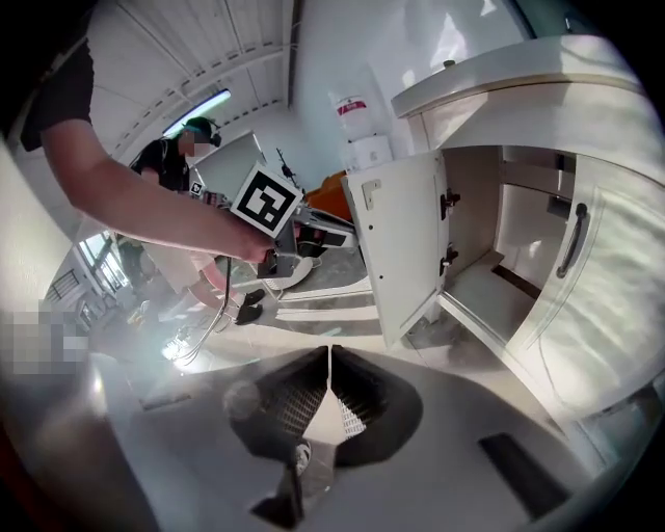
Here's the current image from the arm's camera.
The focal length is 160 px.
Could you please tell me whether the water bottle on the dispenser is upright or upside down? The large bottle is sitting upside down on top of the dispenser.
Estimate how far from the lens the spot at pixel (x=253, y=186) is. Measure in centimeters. approx. 15.5 cm
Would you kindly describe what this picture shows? A fisheye view past a pair of dark gripper fingers shows a white cabinet, a person's outstretched arm holding a device with a black-and-white square marker, and another person in a dark cap in the background.
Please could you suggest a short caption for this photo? Gripper's view of a white cabinet
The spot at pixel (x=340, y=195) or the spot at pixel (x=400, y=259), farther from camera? the spot at pixel (x=340, y=195)
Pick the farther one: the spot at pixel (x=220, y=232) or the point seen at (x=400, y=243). the point seen at (x=400, y=243)
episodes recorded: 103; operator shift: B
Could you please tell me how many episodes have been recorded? 103 episodes
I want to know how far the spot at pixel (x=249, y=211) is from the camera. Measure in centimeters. approx. 16.6 cm
